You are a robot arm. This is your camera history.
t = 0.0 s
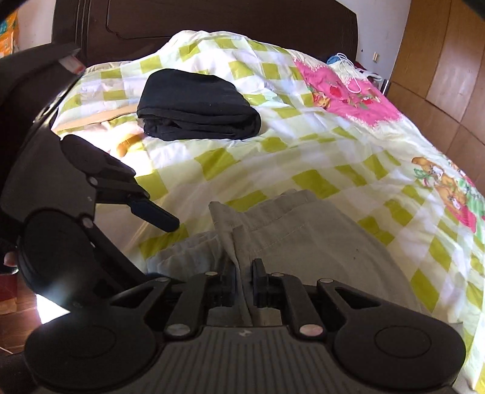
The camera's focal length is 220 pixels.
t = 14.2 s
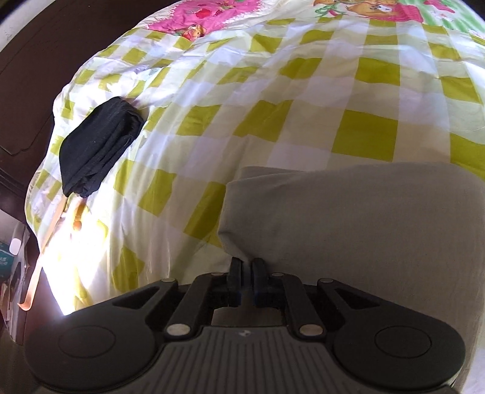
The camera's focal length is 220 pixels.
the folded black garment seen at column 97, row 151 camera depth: 13.5 inches.
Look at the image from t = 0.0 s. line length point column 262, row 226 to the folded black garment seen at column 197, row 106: 10.5 inches.
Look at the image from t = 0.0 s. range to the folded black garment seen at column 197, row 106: 13.6 inches.
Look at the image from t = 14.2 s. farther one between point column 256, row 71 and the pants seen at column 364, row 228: Point column 256, row 71.
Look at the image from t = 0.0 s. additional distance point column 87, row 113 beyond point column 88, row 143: 8.1 inches.
